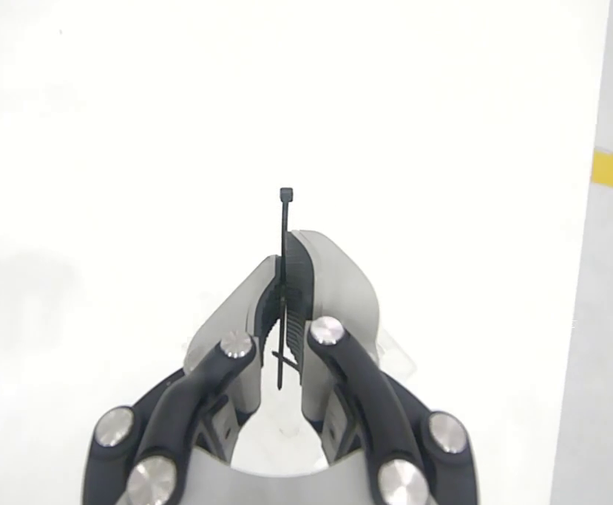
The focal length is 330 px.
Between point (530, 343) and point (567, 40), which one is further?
point (567, 40)

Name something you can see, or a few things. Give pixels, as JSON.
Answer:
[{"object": "black zip tie", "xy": [285, 217]}]

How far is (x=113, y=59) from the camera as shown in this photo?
0.241 meters

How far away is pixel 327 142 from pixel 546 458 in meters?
0.256

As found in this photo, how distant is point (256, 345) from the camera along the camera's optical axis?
0.087 meters

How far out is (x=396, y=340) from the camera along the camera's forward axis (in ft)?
0.752

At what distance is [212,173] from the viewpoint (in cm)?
23.5

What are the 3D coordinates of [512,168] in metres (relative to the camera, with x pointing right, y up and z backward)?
(0.149, 0.062, -0.254)

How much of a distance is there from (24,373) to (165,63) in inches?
9.57

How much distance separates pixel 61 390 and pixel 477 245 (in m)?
0.302

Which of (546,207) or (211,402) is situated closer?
(211,402)

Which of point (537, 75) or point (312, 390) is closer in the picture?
point (312, 390)

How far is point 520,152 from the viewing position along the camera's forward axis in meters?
0.257

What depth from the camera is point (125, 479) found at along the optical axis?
62 mm

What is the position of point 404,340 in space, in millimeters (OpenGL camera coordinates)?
(65, -60, -230)

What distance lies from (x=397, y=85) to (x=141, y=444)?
0.899 ft

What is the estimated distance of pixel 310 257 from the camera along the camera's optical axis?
10.5 centimetres

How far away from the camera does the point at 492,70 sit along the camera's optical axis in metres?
0.265
